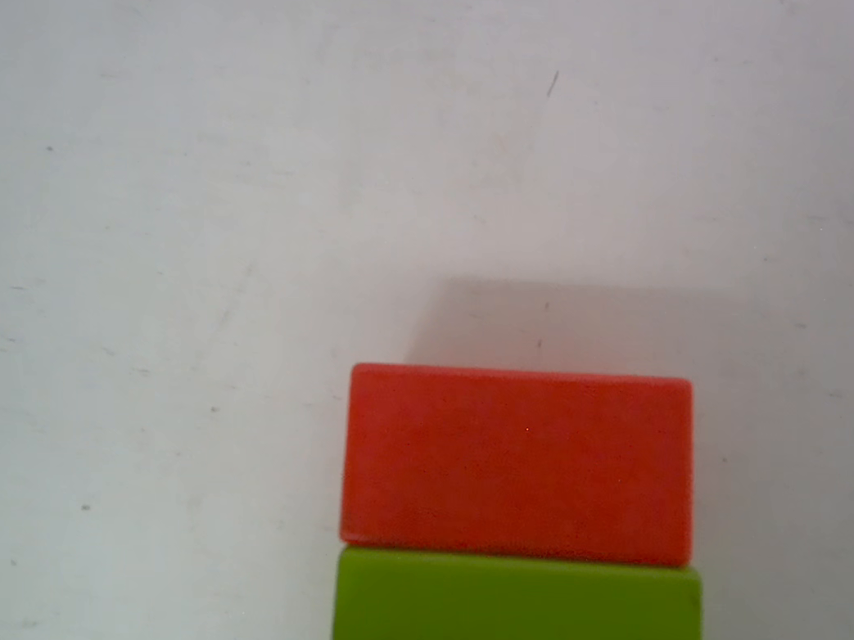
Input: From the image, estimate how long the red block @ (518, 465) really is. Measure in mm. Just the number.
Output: 57
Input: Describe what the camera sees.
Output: A red rectangular block and a green block sit against each other near the bottom of the view. They are on a pale, slightly marked surface, and the green one is cut off by the bottom edge. A soft shadow falls on the surface above the red block.
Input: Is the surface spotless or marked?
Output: Marked with small specks and scratches
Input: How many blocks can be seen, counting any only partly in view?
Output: Two
